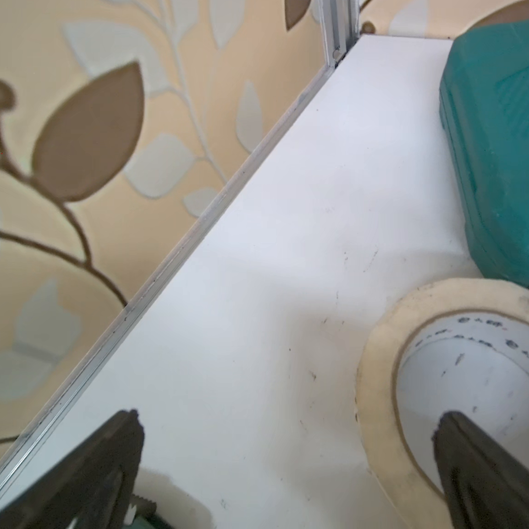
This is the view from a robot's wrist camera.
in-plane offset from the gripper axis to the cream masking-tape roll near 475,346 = Right: 0.10 meters, down: 0.03 meters.
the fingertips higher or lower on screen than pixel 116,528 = Higher.
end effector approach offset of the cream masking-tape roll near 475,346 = 0.07 meters.
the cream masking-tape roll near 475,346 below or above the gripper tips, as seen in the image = Above.
